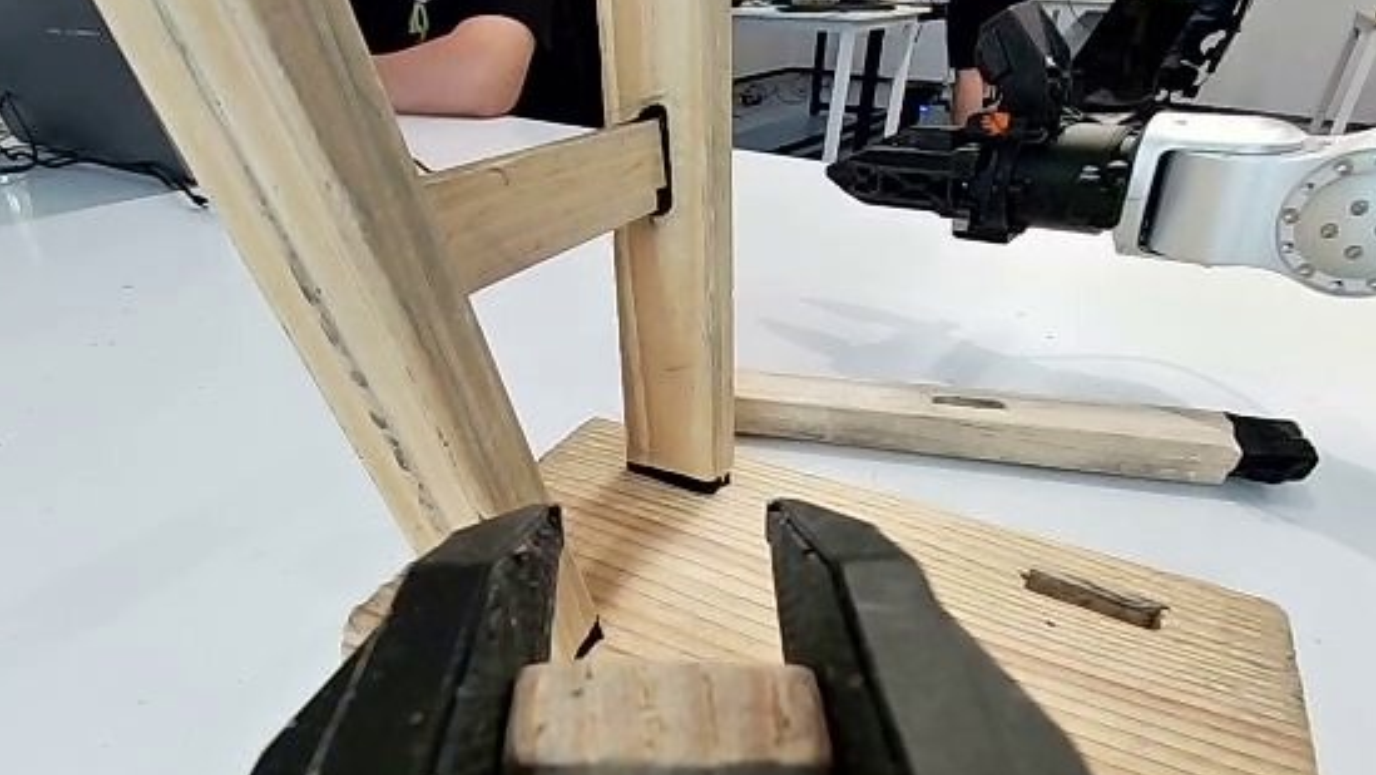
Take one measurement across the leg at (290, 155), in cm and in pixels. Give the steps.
True size ≈ 3.2 cm
Edges: (215, 197), (386, 102)
Size in the image = sqrt((386 - 215)^2 + (197 - 102)^2) = 196 px
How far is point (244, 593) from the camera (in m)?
0.24
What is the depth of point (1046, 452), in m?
0.31
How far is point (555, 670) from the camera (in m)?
0.07
